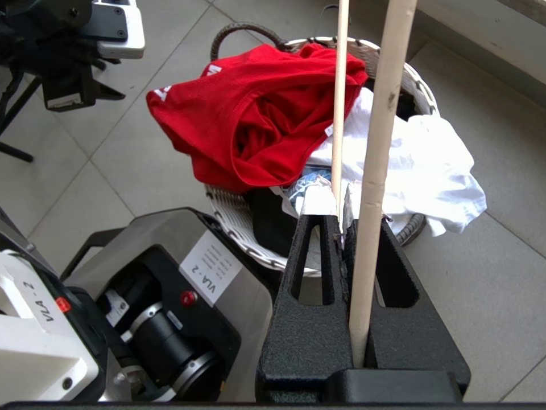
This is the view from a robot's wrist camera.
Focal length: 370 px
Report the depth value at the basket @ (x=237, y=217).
0.593 meters

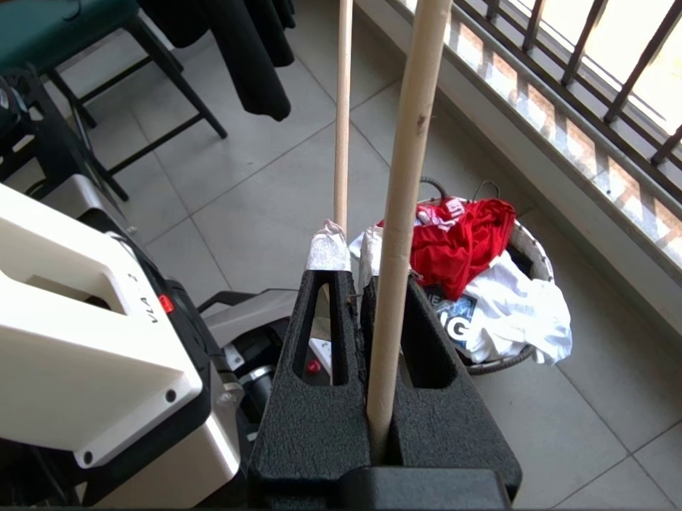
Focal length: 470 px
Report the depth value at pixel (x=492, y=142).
1.304 meters

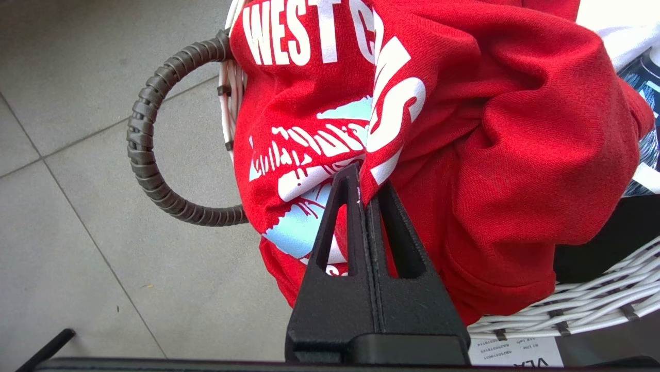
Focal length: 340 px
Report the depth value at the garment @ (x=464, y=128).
0.135 meters

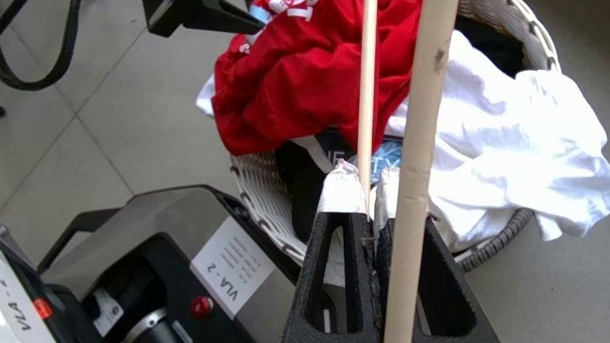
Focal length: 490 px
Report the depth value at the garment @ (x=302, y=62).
0.445 meters

